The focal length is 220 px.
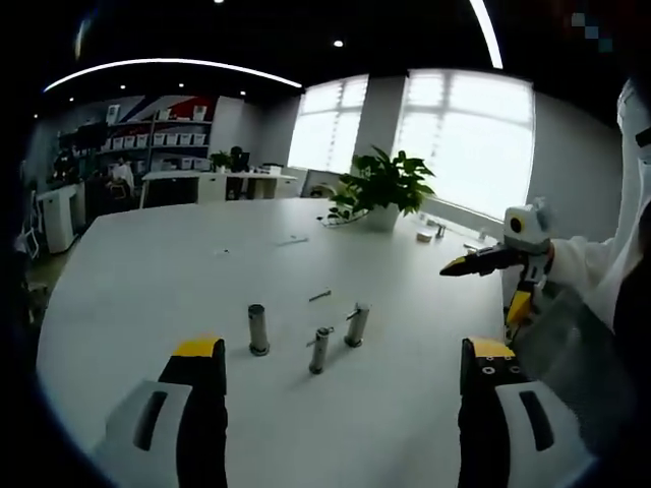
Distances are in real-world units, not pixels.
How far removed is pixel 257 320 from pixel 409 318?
260 mm

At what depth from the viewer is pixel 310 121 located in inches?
144.76

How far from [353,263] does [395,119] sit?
8.867 ft

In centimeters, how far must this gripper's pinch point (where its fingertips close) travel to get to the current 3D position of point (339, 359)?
15.6

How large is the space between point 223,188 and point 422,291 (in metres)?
2.856

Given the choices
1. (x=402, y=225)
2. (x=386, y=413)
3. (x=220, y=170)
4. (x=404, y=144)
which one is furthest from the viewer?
(x=220, y=170)

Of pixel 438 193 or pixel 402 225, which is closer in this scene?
pixel 402 225

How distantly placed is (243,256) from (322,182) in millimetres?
1885

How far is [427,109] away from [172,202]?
440.7cm

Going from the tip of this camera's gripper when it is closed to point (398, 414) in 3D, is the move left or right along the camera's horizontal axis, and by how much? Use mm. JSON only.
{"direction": "right", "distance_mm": 61}

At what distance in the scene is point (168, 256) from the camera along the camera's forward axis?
0.372 m

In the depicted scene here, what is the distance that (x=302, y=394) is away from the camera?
0.619 ft

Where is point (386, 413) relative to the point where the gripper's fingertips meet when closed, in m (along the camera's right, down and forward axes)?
(0.047, 0.120, 0.062)

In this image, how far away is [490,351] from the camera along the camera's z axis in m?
0.079

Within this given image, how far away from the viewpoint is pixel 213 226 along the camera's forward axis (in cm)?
60.4

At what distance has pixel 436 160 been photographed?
2.248 meters

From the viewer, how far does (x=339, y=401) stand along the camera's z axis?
0.189 metres

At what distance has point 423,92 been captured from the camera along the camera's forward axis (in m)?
2.136

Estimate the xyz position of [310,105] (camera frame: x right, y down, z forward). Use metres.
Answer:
(-0.579, -2.893, 3.636)

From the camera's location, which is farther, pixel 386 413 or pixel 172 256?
pixel 172 256

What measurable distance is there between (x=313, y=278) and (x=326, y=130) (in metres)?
3.725

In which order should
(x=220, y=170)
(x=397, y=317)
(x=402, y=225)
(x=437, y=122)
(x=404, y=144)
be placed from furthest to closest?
1. (x=220, y=170)
2. (x=404, y=144)
3. (x=437, y=122)
4. (x=402, y=225)
5. (x=397, y=317)

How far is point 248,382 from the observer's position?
0.186 meters

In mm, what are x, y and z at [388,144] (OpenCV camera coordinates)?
(651, -1382, 2596)

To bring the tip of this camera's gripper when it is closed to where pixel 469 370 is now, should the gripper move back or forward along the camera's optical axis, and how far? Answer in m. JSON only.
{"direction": "back", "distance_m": 0.040}

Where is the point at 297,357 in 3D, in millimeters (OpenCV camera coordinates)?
(-52, 135, 238)

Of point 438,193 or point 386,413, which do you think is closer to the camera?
point 386,413
